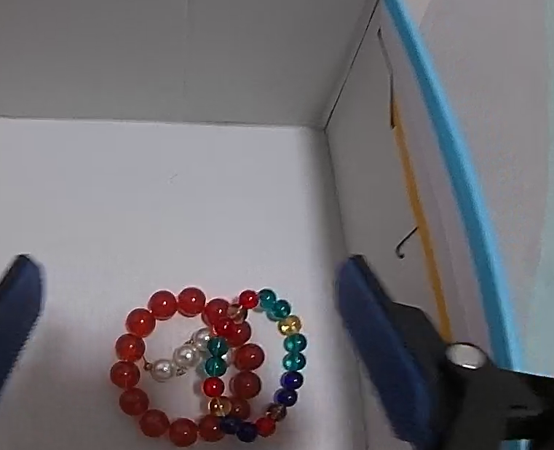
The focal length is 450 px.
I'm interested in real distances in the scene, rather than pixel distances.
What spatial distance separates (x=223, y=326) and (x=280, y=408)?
0.162 ft

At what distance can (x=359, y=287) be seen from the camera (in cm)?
10.2

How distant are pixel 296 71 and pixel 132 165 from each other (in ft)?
0.35

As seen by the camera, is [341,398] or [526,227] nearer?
[341,398]

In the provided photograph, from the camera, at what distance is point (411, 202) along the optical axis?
176mm

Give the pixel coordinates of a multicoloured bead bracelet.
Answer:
(273, 363)

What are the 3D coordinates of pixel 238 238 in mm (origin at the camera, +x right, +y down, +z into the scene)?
(-20, 7, 240)

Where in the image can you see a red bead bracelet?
[183, 363]

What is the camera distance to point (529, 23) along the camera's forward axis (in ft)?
1.41

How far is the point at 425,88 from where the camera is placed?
0.525 feet

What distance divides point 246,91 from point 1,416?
0.22m

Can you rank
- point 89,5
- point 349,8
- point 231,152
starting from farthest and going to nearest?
point 231,152
point 349,8
point 89,5

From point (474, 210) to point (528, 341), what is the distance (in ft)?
0.54

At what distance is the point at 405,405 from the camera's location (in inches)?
3.08

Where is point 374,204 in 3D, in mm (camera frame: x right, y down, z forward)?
(47, -9, 212)

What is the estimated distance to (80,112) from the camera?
9.59 inches

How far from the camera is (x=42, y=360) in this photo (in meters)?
0.19

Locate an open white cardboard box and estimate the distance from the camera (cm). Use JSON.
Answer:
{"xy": [80, 36], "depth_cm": 19.3}

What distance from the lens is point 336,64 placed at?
0.765 ft

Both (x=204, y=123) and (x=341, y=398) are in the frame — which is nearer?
(x=341, y=398)
